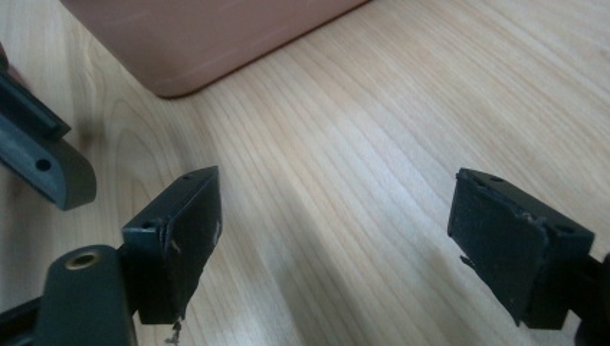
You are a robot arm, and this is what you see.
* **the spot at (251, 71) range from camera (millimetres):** 186
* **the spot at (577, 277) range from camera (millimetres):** 60
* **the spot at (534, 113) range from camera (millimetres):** 137
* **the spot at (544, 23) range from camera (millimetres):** 162
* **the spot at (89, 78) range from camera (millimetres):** 213
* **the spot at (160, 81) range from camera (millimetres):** 171
